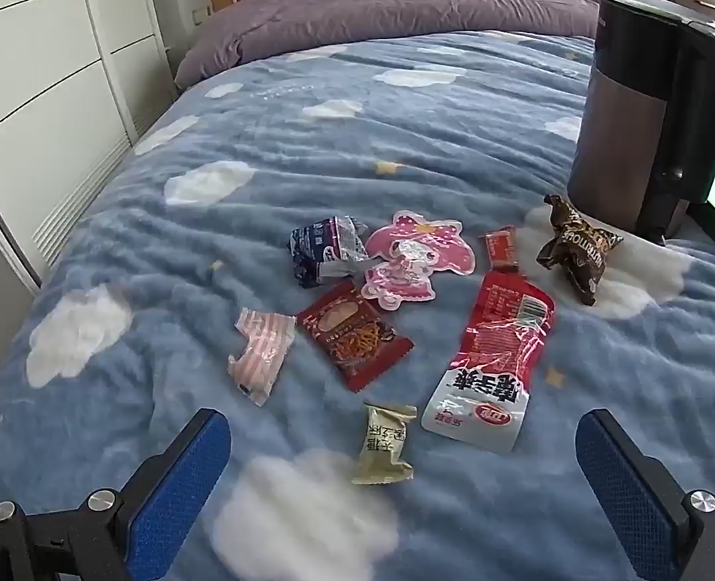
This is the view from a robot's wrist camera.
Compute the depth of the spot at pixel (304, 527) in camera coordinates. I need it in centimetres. It's roughly 22 centimetres from the lens.
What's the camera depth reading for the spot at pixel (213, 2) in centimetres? Depth: 141 centimetres.
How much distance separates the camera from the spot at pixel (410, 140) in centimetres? The depth is 50 centimetres.
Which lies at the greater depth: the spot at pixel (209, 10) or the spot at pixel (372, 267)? The more distant is the spot at pixel (209, 10).
